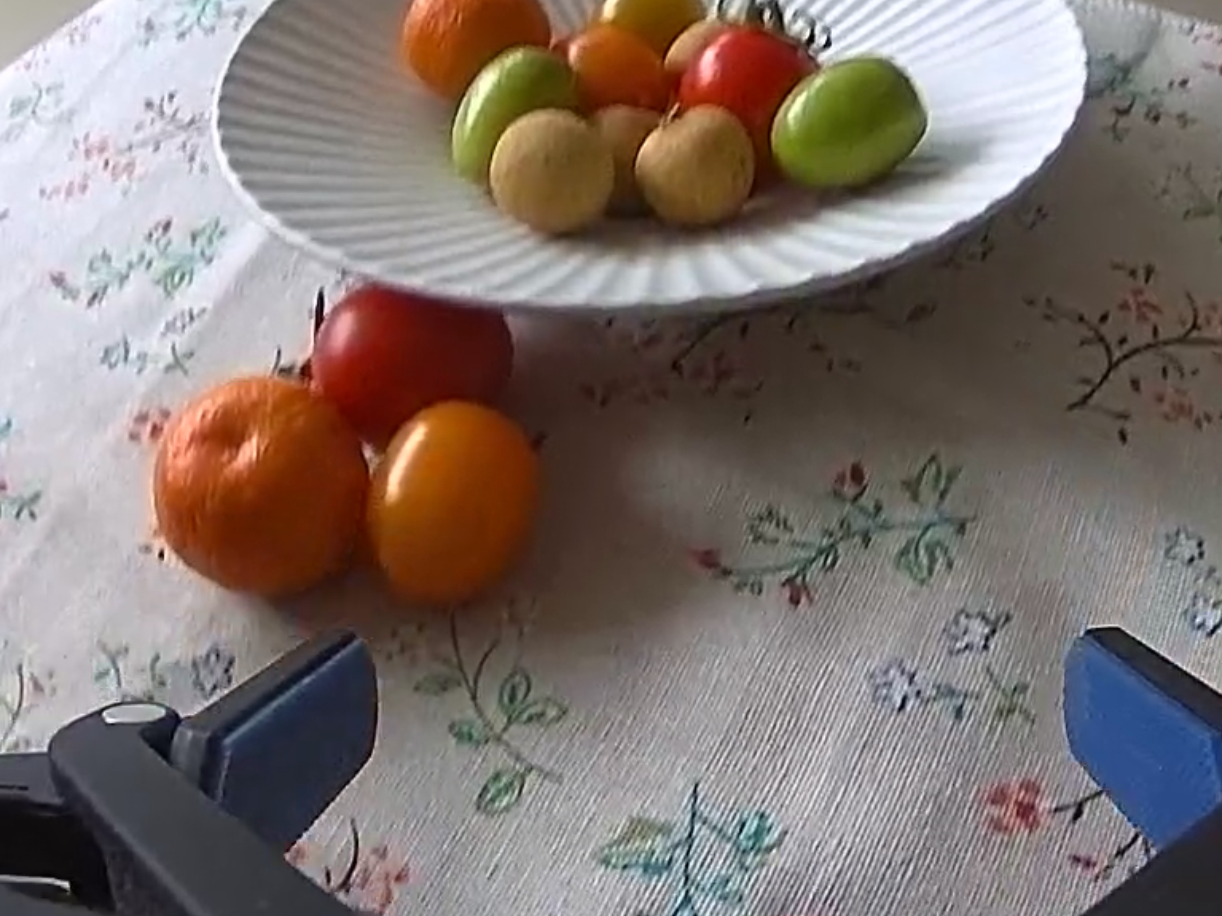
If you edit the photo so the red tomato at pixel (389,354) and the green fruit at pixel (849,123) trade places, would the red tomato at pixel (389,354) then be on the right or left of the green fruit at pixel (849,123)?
right
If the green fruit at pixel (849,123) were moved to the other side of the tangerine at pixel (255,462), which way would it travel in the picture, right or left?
left
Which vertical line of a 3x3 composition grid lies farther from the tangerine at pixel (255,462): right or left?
right
